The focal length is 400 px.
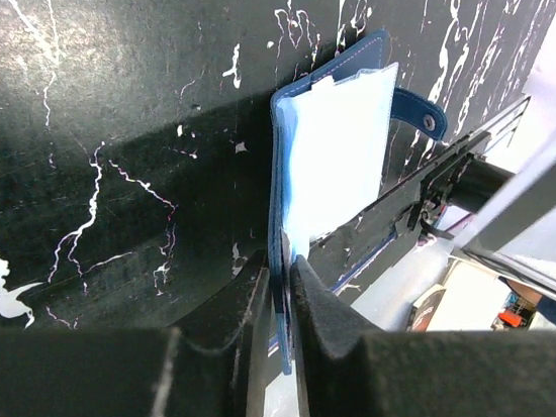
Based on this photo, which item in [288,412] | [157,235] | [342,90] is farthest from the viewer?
[288,412]

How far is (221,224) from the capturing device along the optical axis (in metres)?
0.183

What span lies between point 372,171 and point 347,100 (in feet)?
0.223

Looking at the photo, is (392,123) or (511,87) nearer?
(392,123)

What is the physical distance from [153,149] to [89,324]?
71 millimetres

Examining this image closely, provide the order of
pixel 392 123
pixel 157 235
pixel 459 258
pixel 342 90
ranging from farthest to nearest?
1. pixel 459 258
2. pixel 392 123
3. pixel 342 90
4. pixel 157 235

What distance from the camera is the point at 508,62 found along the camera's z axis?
0.458 metres

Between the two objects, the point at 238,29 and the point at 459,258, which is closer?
the point at 238,29

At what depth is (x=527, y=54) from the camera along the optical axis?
515 millimetres

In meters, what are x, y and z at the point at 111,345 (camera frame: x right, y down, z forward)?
(-0.014, 0.012, 0.034)

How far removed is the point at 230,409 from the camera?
0.061m

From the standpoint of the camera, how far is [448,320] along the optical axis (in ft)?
2.925

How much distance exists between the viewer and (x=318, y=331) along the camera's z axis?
2.97 inches

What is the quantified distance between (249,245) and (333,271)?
0.135 metres

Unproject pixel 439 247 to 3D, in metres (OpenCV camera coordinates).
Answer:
(0.269, 0.066, 0.655)

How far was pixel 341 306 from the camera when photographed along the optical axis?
93 mm

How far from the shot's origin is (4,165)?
103mm

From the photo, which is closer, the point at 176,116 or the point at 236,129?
the point at 176,116

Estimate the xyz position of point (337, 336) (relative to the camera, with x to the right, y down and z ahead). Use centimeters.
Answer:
(1.1, 2.4, 7.3)

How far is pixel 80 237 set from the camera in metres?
0.129

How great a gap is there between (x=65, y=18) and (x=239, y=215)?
11.0cm

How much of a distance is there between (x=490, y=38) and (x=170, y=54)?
35.7 cm

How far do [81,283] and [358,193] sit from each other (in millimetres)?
166
